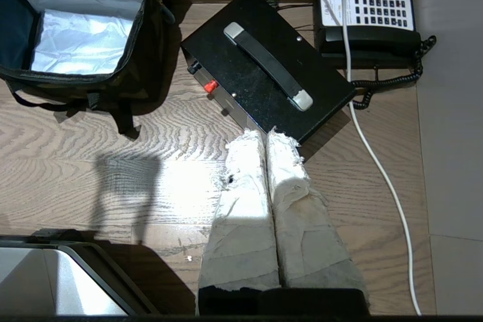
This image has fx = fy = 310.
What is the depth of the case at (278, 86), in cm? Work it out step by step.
Actual size ≈ 27.8 cm
Endpoints: (211, 17), (319, 128)
Apparent size = √((319 − 211)² + (128 − 17)²) = 155 px
Distance = focal length × actual size ÷ apparent size = 310 × 27.8 ÷ 155 = 55.6 cm
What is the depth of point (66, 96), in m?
0.601
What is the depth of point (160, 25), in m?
0.615
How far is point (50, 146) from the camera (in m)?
0.664
